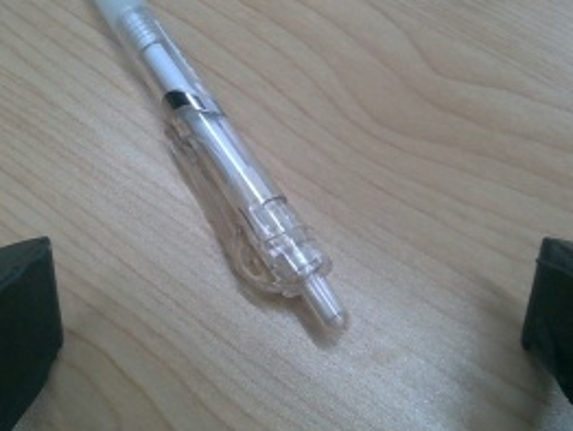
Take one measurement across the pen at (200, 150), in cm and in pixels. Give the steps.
Actual span ≈ 1.7 cm
Endpoints: (178, 166), (233, 127)
Span in the image = √((233 − 178)² + (166 − 127)²) = 67 px
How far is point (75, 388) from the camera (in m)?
0.092
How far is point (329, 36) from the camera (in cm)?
13.5
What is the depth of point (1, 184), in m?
0.114
